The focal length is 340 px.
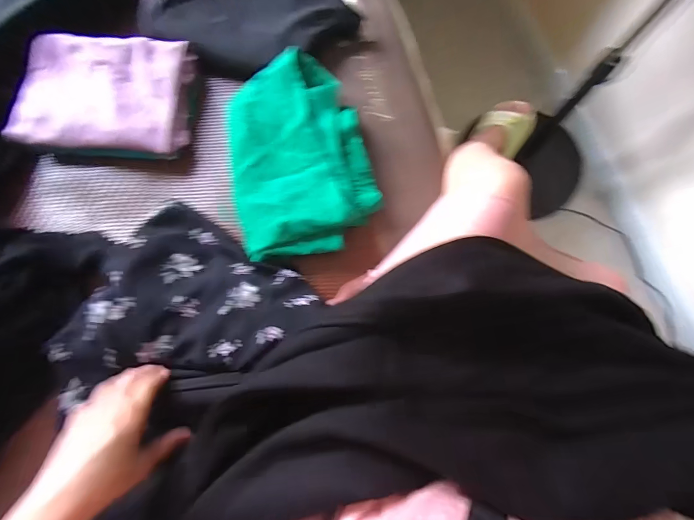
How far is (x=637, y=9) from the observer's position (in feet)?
1.849

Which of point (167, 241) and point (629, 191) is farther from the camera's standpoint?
point (629, 191)

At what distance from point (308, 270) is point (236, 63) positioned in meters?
0.317

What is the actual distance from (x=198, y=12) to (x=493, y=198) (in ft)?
1.555

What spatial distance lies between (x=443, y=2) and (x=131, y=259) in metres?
1.211

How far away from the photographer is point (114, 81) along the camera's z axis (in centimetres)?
46.9

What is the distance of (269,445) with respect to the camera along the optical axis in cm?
27.2

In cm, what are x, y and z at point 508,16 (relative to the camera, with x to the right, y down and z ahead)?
(48.7, -73.4, 103.1)

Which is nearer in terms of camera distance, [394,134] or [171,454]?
[171,454]

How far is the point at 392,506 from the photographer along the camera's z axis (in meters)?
0.254

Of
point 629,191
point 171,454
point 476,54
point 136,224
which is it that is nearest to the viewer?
point 171,454

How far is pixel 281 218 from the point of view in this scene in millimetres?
421

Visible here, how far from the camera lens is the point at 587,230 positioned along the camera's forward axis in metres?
0.986

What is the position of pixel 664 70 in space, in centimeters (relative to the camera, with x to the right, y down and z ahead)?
(69.3, -41.2, 74.4)

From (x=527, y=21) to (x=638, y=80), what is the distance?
0.375m

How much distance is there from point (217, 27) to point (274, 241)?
1.041ft

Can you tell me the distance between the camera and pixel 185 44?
47.6 centimetres

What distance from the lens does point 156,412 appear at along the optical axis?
357 mm

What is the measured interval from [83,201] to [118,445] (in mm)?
356

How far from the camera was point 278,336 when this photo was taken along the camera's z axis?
14.51 inches

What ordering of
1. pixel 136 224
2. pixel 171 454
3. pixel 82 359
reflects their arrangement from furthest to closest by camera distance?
1. pixel 136 224
2. pixel 82 359
3. pixel 171 454

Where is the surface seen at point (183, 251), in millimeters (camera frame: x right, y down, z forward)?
(-204, -11, 425)

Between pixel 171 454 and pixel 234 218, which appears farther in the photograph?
pixel 234 218
